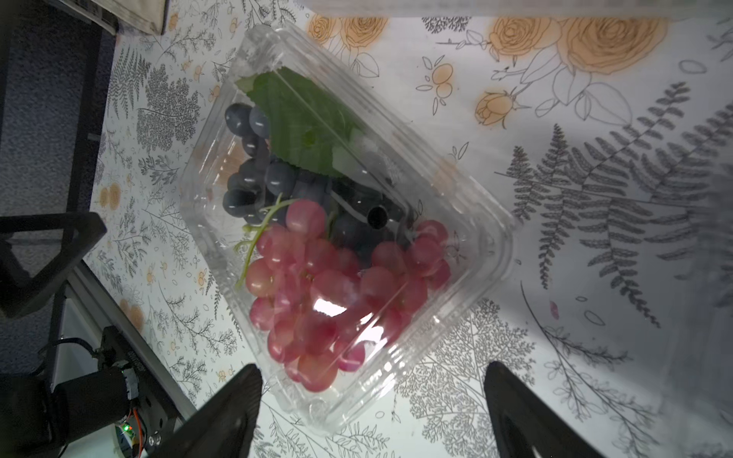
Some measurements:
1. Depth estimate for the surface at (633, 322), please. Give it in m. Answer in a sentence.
The camera is 0.117 m from the surface at (633, 322).
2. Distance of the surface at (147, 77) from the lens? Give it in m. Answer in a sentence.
I'd say 0.349 m.
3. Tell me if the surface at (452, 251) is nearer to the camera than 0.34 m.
Yep.
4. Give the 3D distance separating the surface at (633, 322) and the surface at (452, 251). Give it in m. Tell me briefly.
0.084 m
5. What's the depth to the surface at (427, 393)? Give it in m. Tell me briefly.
Roughly 0.161 m.
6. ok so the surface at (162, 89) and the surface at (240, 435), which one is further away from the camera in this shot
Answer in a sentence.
The farther one is the surface at (162, 89).
